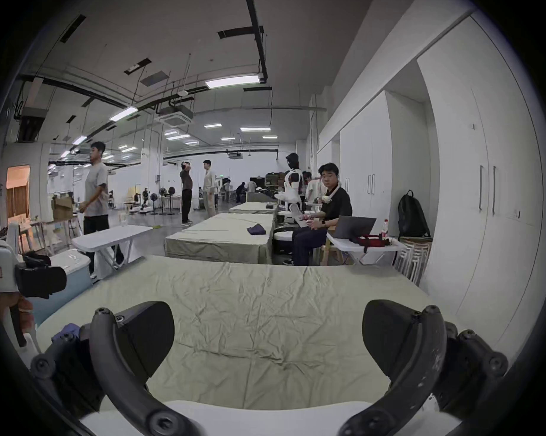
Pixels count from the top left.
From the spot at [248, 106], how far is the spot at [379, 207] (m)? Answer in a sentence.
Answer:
My estimate is 6.20 meters.
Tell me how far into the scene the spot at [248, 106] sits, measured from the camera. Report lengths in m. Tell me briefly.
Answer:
Somewhere near 5.64 meters.
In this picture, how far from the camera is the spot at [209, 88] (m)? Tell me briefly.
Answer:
About 2.98 meters.
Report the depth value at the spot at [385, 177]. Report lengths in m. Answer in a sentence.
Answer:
It's 1.64 meters away.
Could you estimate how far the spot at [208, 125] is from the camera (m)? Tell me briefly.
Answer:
Maybe 6.65 meters.
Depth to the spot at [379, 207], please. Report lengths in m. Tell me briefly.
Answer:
About 1.78 meters.
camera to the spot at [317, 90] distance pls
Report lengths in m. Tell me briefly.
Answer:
Roughly 5.38 meters.
